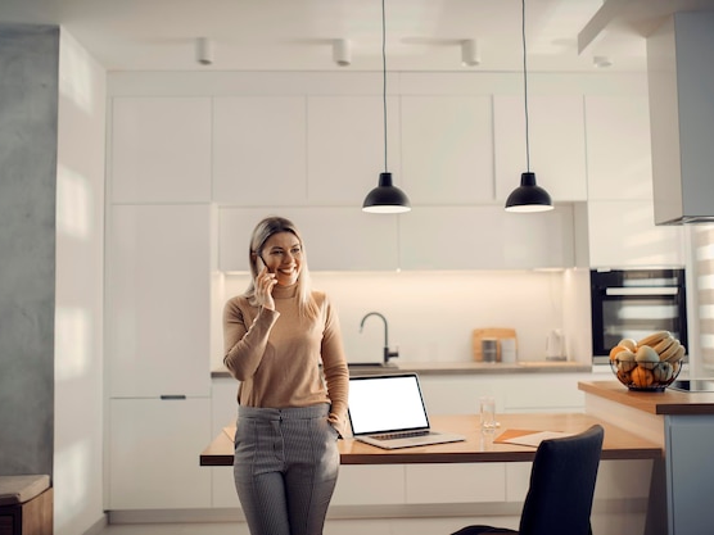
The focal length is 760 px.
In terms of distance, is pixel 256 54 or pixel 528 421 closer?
pixel 528 421

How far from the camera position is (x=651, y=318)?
474cm

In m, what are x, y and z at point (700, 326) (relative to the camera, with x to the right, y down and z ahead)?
(2.10, 0.36, 4.64)

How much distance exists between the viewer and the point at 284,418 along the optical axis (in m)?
2.36

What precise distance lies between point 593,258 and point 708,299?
2.30ft

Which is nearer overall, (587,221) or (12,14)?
(12,14)

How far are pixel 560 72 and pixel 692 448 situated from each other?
2911mm

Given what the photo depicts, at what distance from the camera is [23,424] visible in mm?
3818

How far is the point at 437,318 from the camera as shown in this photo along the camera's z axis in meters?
5.31

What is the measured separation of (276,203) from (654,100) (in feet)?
7.62

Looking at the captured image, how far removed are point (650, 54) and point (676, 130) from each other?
47 cm

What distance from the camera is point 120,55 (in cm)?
448

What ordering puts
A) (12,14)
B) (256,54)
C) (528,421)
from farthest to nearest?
(256,54) > (12,14) > (528,421)

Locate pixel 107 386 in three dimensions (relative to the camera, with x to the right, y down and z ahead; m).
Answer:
(-1.52, 0.73, 4.64)

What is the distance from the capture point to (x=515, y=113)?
4853 mm

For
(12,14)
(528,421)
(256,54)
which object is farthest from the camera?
(256,54)

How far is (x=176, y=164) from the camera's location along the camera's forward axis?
4.75 m

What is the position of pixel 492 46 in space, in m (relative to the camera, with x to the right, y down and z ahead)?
(0.77, -1.26, 4.34)

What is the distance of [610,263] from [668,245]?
1.28 feet

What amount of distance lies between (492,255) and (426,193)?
0.60 meters

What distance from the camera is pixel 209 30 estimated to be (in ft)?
13.3

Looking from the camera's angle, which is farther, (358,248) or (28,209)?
(358,248)

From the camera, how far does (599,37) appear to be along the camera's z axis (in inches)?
137
